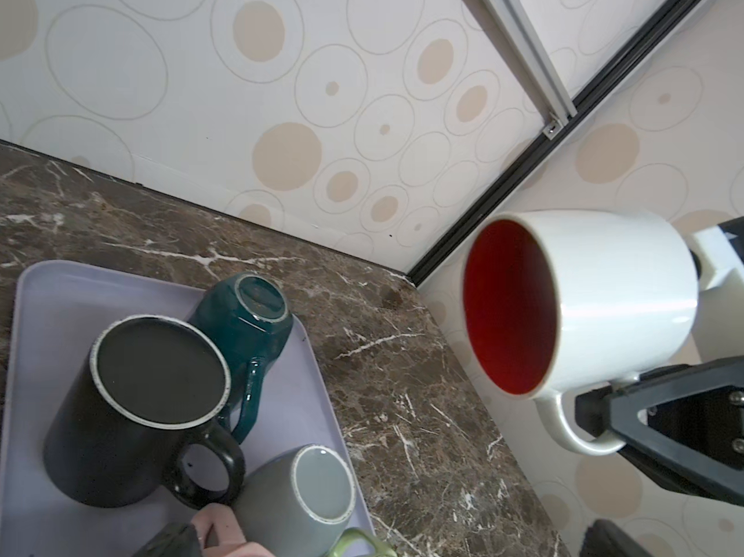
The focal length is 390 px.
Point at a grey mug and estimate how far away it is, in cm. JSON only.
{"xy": [294, 502], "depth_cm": 24.0}
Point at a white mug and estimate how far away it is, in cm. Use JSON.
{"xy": [580, 283], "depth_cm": 15.7}
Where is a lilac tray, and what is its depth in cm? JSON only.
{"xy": [62, 543], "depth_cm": 23.4}
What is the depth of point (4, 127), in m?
0.40
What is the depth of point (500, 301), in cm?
21.9
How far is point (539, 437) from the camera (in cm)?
74.9
